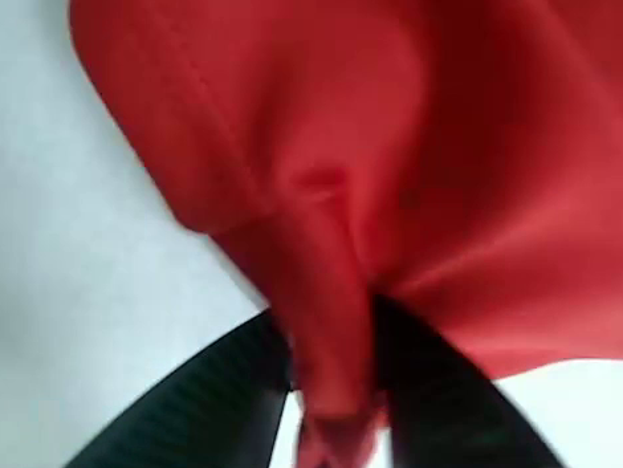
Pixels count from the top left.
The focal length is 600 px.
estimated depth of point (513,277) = 0.120 metres
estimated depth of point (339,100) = 0.109 metres
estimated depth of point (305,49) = 0.105 metres
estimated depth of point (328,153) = 0.112 metres
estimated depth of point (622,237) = 0.118 metres
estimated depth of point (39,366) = 0.144 metres
